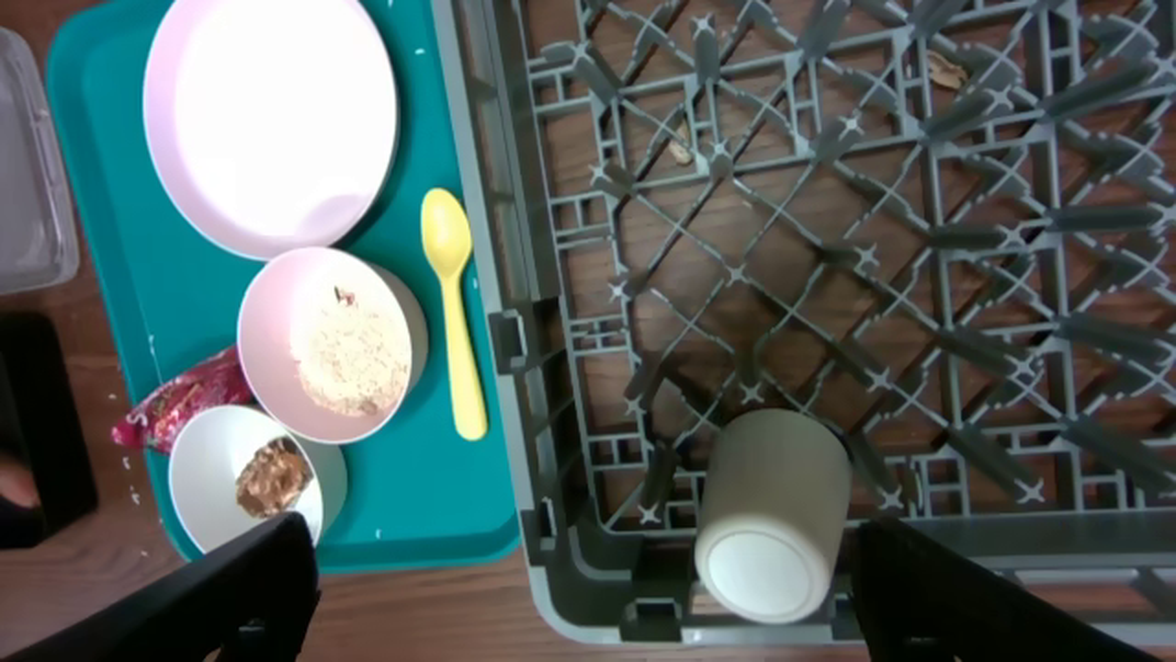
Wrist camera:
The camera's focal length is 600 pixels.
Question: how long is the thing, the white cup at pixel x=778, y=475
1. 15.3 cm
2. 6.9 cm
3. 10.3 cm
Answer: 3

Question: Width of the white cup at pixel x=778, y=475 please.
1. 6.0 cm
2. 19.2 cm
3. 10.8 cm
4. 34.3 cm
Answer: 1

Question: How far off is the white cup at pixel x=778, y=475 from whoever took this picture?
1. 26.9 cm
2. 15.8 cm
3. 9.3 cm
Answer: 1

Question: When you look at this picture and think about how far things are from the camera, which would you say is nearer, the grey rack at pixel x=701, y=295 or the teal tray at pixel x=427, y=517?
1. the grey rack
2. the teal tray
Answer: 1

